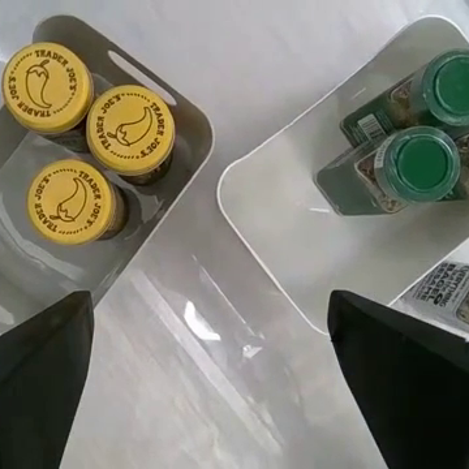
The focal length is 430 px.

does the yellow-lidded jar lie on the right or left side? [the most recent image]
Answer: Left.
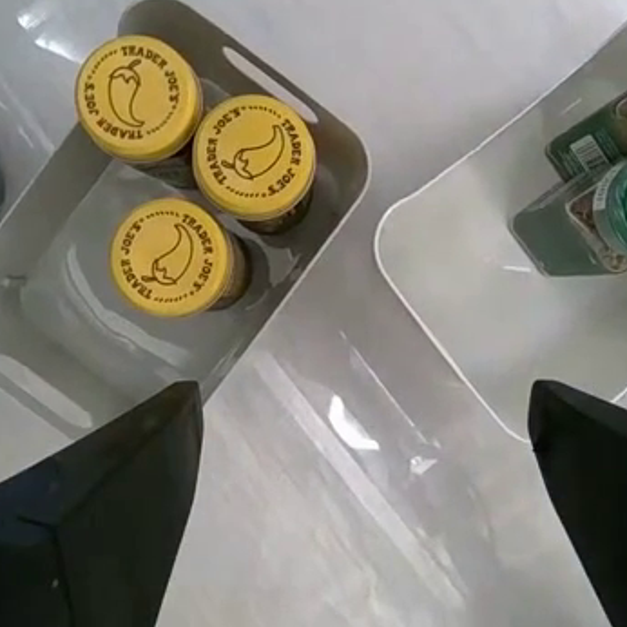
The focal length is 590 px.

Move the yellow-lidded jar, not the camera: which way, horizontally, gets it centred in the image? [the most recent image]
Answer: Right.
